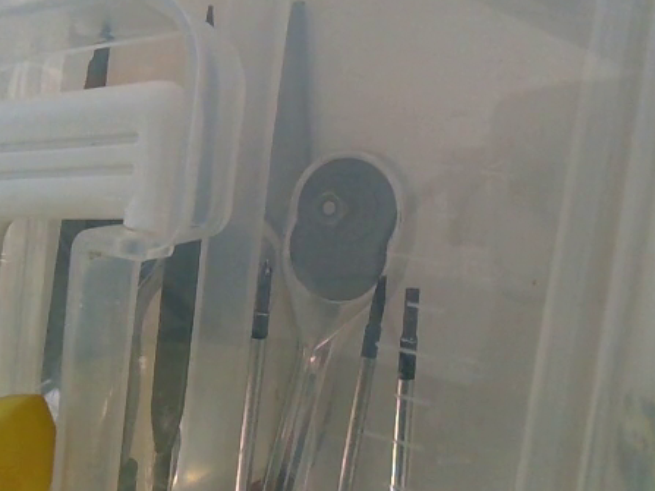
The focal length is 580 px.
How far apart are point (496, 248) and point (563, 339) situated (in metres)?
0.032

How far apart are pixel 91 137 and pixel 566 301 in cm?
13.6

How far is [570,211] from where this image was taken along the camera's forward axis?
165mm

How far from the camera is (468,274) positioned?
0.178m

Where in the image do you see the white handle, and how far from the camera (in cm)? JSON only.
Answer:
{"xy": [47, 148], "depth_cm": 8.8}

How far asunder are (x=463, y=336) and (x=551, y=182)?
54mm

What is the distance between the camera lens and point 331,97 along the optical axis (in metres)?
0.190

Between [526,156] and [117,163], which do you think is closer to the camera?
[117,163]

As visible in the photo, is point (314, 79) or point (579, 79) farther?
point (314, 79)

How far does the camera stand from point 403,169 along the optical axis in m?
0.182

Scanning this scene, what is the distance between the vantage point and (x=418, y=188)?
0.594ft

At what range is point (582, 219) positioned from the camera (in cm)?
16.3

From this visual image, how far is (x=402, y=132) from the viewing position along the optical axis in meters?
0.182

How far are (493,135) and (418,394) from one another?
0.276ft

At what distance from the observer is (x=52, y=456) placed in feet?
0.314

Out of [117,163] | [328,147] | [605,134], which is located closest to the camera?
[117,163]

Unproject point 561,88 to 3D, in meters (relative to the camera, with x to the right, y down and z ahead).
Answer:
(0.069, -0.046, 0.164)

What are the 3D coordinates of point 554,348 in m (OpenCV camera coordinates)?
(0.066, 0.030, 0.169)
